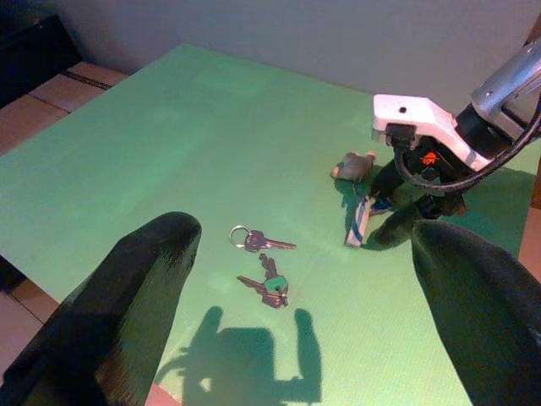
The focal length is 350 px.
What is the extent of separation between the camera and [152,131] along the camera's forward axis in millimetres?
486

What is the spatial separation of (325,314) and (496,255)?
24.5 centimetres

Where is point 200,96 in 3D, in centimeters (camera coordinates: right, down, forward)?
(-11.2, -17.0, 53.3)

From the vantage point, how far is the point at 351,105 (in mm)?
494

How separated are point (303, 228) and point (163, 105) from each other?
1.029 feet

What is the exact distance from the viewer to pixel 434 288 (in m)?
0.091

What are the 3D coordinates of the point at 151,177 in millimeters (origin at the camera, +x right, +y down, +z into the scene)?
(-151, -36, 428)

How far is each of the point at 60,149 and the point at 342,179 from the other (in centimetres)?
38.7

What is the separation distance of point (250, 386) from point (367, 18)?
430mm

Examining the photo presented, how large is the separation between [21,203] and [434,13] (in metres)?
0.531

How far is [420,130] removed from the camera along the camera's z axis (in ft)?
0.859

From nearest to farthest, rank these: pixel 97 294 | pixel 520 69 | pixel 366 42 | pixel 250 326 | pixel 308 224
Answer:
pixel 97 294 < pixel 520 69 < pixel 250 326 < pixel 308 224 < pixel 366 42

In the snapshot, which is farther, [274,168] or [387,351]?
[274,168]

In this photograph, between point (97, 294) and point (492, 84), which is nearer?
point (97, 294)

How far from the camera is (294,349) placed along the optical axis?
0.942 ft

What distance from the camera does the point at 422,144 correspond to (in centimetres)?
28.2

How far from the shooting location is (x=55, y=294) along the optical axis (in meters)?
0.331

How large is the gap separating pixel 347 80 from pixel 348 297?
0.335 meters

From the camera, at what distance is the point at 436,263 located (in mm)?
89

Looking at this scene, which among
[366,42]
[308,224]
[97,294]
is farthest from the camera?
[366,42]

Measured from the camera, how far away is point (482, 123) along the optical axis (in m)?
0.256

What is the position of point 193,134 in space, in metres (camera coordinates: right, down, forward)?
(-0.109, -0.099, 0.475)

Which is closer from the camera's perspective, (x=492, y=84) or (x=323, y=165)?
(x=492, y=84)
